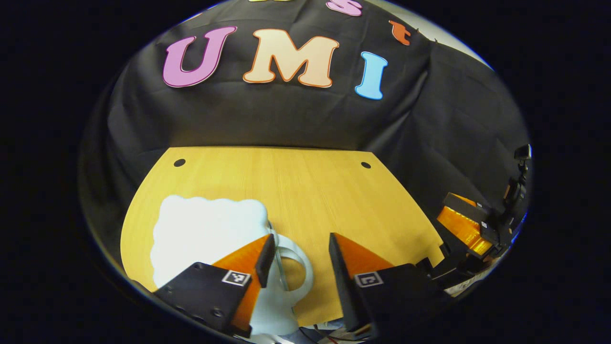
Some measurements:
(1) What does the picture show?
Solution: A fisheye view of a black and orange gripper over a wooden table with a pale, wavy-edged object and a light blue handled item, in front of a black cloth with colourful letters on it.
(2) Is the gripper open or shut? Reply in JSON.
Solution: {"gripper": "open"}
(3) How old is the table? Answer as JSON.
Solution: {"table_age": null, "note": "can't tell from the photo"}
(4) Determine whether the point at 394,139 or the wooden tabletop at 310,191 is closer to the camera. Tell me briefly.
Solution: the wooden tabletop at 310,191
